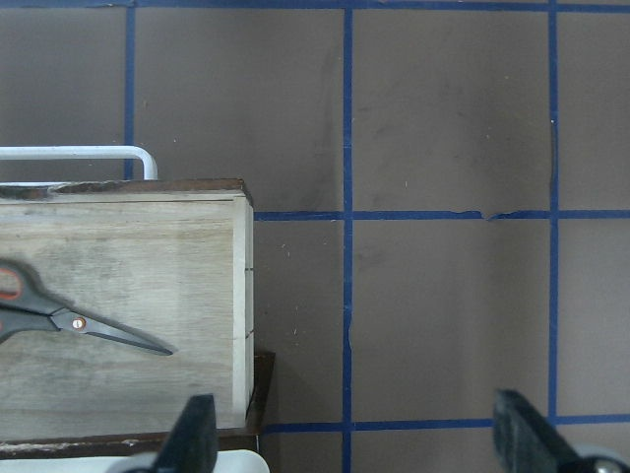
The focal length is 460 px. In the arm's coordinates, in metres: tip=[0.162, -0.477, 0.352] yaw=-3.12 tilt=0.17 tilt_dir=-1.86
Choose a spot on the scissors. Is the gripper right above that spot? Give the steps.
Scissors: at (27, 309)
Going straight down, the gripper lands at: (315, 308)
Gap right in the image ≈ -0.242 m
Gap up in the image ≈ 0.017 m
Image right, in the arm's axes = (cos(yaw), sin(yaw)) = (cos(-3.12), sin(-3.12)) = (-1.000, -0.022)
Image up, in the arm's axes = (-sin(yaw), cos(yaw)) = (0.022, -1.000)
Move = gap right × image right + gap up × image up = -0.242 × (-1.000, -0.022) + 0.017 × (0.022, -1.000) = (0.242, -0.012) m
Target = tip + move = (0.162, -0.477) + (0.242, -0.012) = (0.404, -0.489) m
Distance to move = √(0.242² + (-0.012)²) = 0.242 m
Lined up (within 0.02 m)? 0.242 ≥ 0.02, so no
